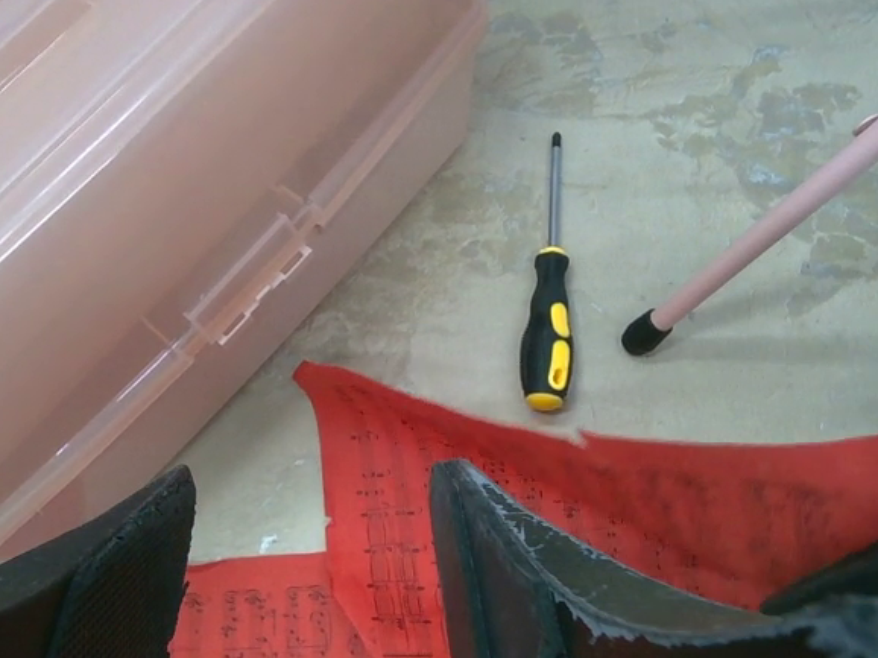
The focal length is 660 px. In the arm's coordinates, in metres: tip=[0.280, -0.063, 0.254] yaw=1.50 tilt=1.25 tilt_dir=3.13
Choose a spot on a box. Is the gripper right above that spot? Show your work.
Box: at (49, 189)
Where the gripper would land: (423, 579)
Error right in the picture ≈ -0.119 m
Error up in the picture ≈ 0.125 m
Picture right, in the arm's axes = (cos(yaw), sin(yaw)) = (cos(1.50), sin(1.50)) = (0.071, 0.997)
Picture up, in the arm's axes = (-sin(yaw), cos(yaw)) = (-0.997, 0.071)
Move = error right · picture right + error up · picture up = -0.119 · (0.071, 0.997) + 0.125 · (-0.997, 0.071) = (-0.133, -0.110) m
Target = tip + move = (0.280, -0.063) + (-0.133, -0.110) = (0.147, -0.173) m
Length of the move = √((-0.133)² + (-0.110)²) = 0.173 m
Lined up (within 0.02 m)? 0.173 ≥ 0.02, so no
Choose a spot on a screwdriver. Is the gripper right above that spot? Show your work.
Screwdriver: at (549, 341)
Where the gripper would land: (423, 579)
Error right in the picture ≈ 0.079 m
Error up in the picture ≈ 0.125 m
Picture right, in the arm's axes = (cos(yaw), sin(yaw)) = (cos(1.50), sin(1.50)) = (0.071, 0.997)
Picture up, in the arm's axes = (-sin(yaw), cos(yaw)) = (-0.997, 0.071)
Move = error right · picture right + error up · picture up = 0.079 · (0.071, 0.997) + 0.125 · (-0.997, 0.071) = (-0.119, 0.088) m
Target = tip + move = (0.280, -0.063) + (-0.119, 0.088) = (0.161, 0.025) m
Length of the move = √((-0.119)² + 0.088²) = 0.148 m
Lined up (within 0.02 m)? 0.148 ≥ 0.02, so no
